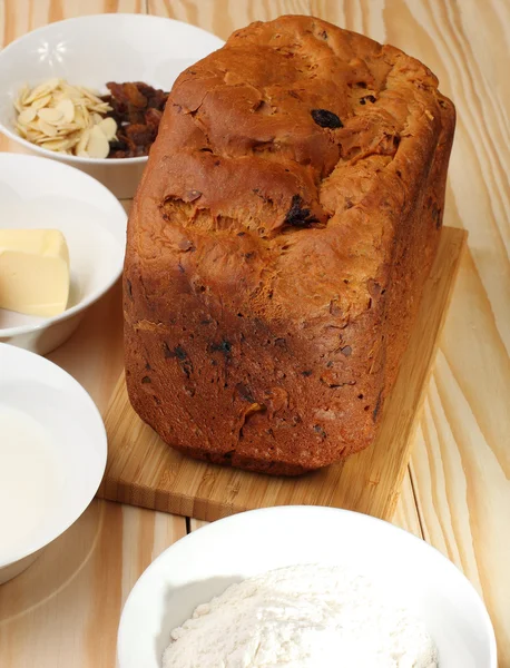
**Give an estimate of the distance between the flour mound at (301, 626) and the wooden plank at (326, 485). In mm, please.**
135 mm

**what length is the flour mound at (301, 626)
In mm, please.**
103 mm

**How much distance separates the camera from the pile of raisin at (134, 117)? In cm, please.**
95.8 cm

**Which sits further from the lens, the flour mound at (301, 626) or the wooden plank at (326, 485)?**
the wooden plank

